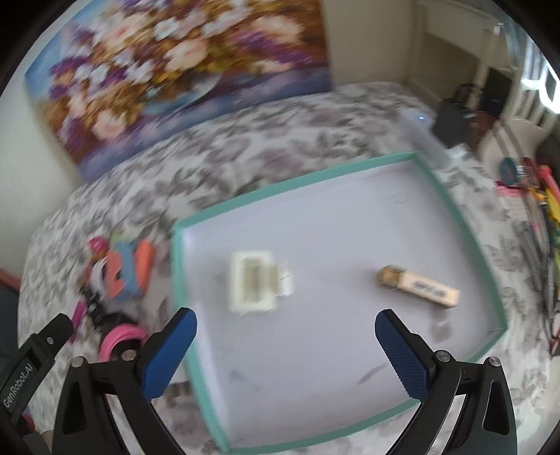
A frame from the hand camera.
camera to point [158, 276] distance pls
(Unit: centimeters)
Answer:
22.0cm
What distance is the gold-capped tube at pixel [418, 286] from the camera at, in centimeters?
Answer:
15.6cm
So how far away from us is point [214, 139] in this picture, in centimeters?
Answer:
30.7cm
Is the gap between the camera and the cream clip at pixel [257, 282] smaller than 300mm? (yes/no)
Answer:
yes
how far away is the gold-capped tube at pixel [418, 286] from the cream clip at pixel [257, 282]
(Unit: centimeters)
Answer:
13.8cm
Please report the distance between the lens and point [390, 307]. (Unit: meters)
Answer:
0.173m
